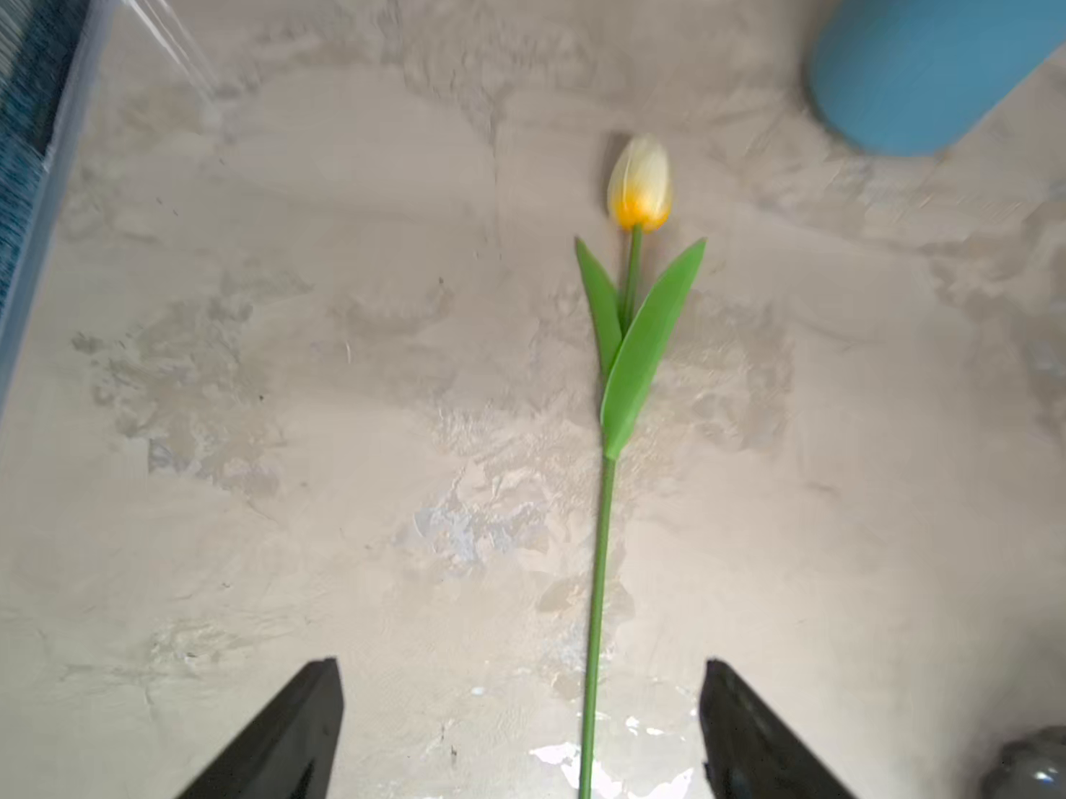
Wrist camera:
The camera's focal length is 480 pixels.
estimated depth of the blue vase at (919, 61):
9 inches.
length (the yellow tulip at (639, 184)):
2 inches.
